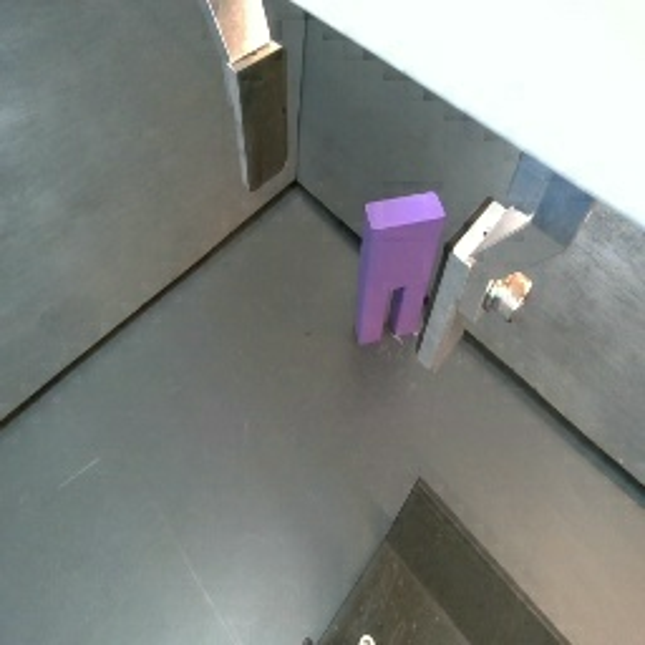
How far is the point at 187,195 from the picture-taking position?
368 millimetres

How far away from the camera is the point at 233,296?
0.37m

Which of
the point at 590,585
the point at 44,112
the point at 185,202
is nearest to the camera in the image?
the point at 590,585

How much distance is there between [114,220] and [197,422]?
0.496ft

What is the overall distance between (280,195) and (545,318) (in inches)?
10.68

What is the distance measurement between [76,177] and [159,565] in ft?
0.78

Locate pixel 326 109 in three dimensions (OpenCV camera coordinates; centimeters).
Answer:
(1.2, -17.0, 41.3)

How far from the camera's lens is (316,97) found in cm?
41.9

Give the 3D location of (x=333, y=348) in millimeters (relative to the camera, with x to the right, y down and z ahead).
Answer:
(16, 15, 341)

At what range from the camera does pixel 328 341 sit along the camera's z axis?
0.34 metres

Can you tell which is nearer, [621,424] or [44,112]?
[621,424]

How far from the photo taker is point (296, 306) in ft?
1.19

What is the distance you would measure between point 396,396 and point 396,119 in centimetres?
19.7

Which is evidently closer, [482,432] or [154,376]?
[482,432]

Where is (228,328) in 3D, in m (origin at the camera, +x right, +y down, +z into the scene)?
(-0.077, 0.002, 0.350)

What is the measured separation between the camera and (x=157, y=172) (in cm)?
35.3

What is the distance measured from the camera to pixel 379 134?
380 millimetres

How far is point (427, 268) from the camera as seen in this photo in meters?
0.30

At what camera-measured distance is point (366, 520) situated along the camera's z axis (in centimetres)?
27.5

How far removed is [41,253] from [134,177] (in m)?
0.09

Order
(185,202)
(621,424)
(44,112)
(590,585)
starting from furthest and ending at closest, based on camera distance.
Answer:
1. (185,202)
2. (44,112)
3. (621,424)
4. (590,585)

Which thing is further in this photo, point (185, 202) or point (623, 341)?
point (185, 202)

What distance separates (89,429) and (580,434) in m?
0.38
